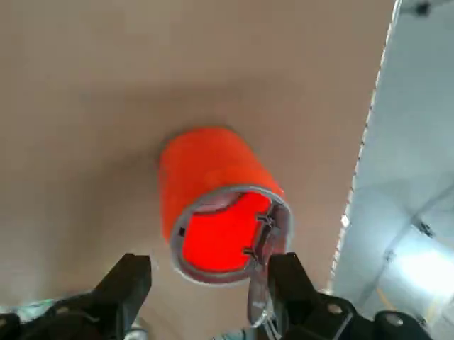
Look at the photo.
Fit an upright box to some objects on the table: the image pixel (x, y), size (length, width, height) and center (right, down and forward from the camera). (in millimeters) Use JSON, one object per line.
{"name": "orange cylindrical container", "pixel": [217, 197], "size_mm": [186, 153, 203], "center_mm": [-18, 45, 441]}

